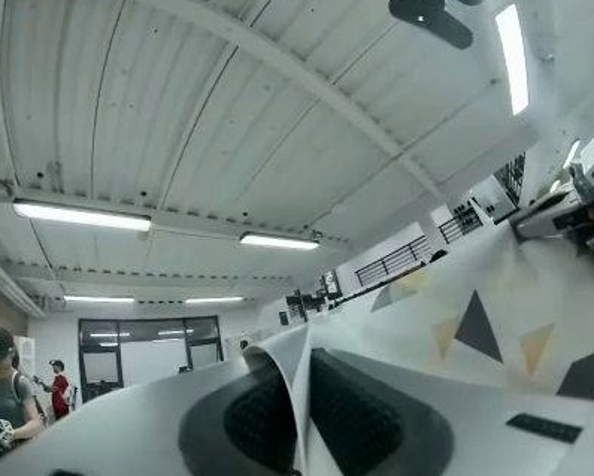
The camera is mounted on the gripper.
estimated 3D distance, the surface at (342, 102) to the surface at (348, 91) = 0.26 m.
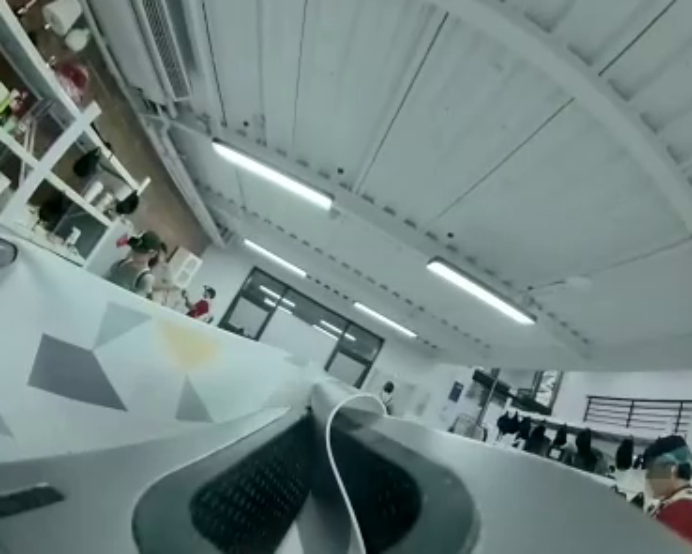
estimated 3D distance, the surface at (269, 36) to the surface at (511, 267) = 2.73 m.
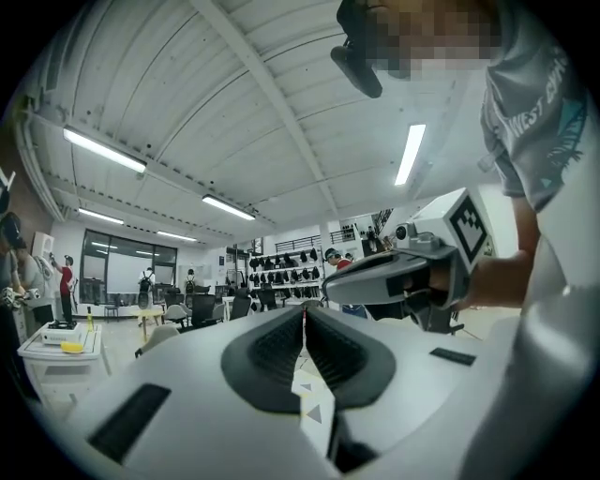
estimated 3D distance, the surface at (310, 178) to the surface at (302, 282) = 2.26 m.
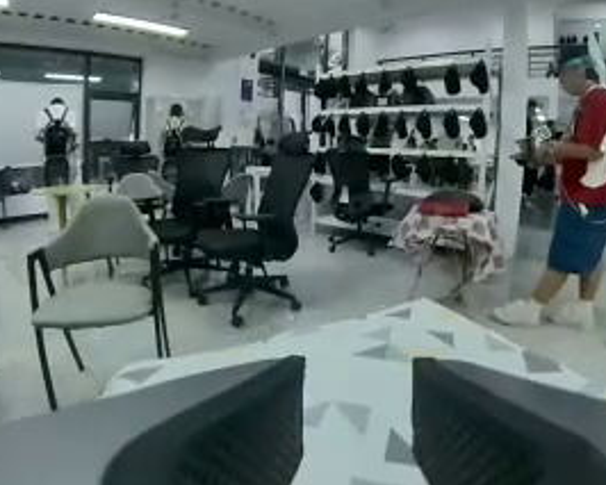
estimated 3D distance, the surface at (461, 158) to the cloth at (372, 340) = 2.74 m.
